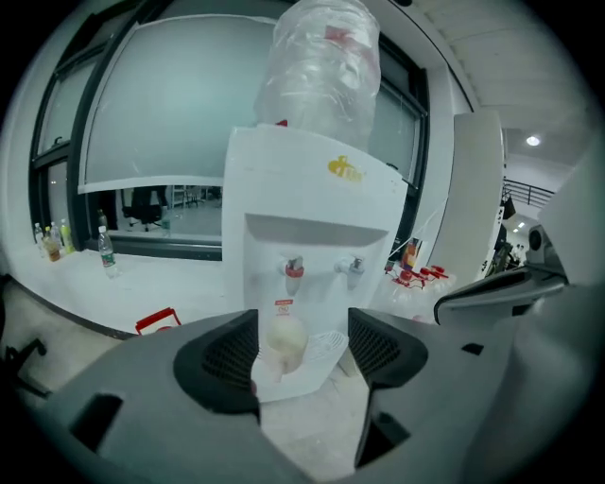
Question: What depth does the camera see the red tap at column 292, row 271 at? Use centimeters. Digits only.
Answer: 17.9

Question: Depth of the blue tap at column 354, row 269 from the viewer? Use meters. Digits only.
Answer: 0.217

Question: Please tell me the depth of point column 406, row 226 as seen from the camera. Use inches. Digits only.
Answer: 45.5

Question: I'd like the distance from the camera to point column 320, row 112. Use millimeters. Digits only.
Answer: 184

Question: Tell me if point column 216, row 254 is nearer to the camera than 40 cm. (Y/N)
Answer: N

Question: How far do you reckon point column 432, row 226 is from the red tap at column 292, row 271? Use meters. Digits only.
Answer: 1.311

